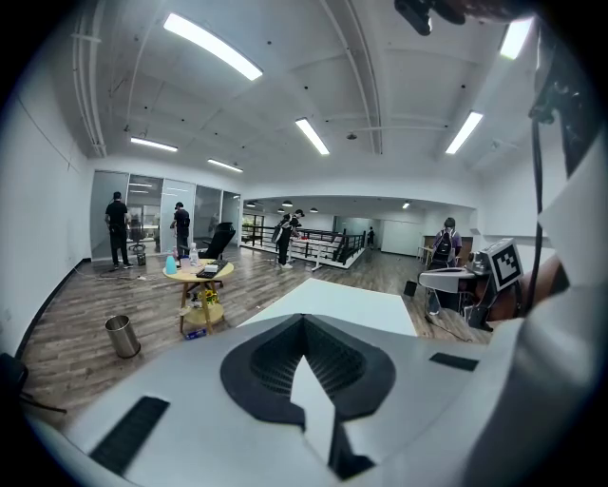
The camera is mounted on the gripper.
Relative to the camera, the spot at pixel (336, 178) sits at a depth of 156.8 inches.
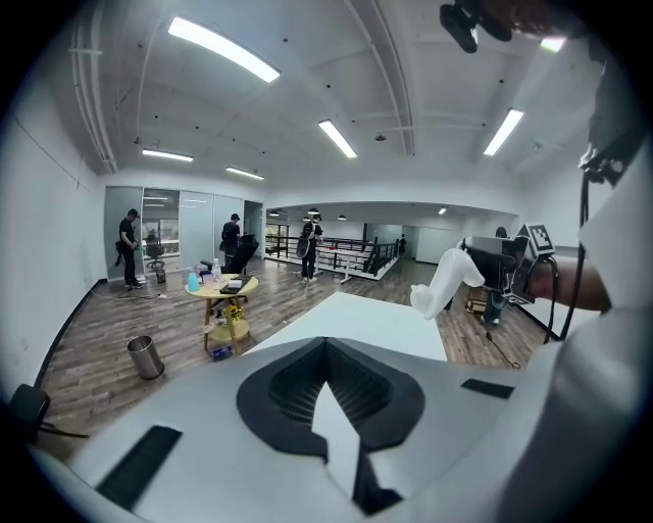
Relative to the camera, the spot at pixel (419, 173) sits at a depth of 125.0 inches.
